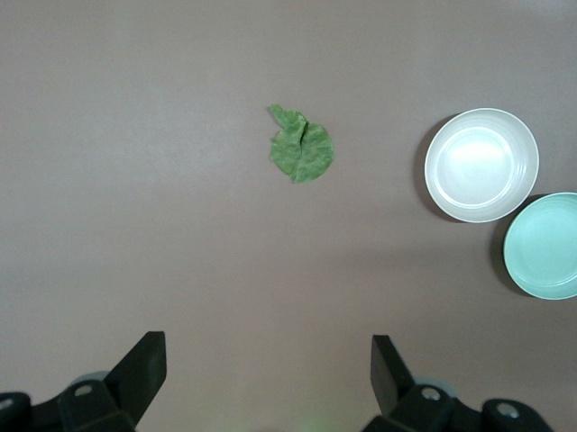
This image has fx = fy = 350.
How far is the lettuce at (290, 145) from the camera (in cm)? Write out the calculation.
True size ~ 9.7 cm
Edge pixels: (275, 163), (312, 122)
Size in the image = sqrt((312 - 275)**2 + (163 - 122)**2) = 55 px
Depth = focal length * true size / size in the image = 350 * 9.7 / 55 = 61.7 cm
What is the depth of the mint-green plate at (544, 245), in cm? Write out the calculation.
True size ~ 18.4 cm
Edge pixels: (539, 199), (539, 298)
Size in the image = 298 - 199 = 99 px
Depth = focal length * true size / size in the image = 350 * 18.4 / 99 = 65.1 cm
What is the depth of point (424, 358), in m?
0.684
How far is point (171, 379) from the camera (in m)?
0.696
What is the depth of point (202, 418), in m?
0.707
